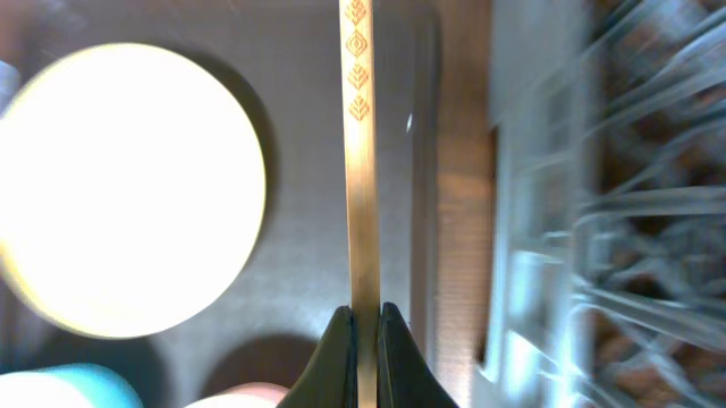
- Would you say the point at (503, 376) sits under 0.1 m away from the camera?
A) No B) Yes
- A
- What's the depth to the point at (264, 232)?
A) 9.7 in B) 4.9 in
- A
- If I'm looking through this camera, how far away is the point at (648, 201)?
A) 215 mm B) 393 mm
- A
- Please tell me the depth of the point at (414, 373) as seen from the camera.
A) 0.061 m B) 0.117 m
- A
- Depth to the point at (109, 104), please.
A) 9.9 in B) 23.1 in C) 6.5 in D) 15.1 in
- A
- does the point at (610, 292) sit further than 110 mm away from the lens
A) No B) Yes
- B
